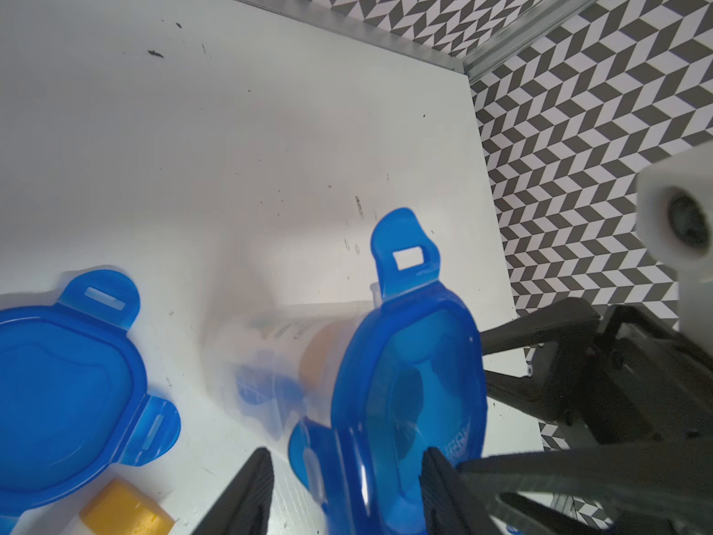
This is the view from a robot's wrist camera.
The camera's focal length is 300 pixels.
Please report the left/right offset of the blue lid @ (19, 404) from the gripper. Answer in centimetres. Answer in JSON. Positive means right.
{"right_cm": -14.9}
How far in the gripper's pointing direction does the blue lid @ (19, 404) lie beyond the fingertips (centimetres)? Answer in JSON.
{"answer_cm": 4.2}
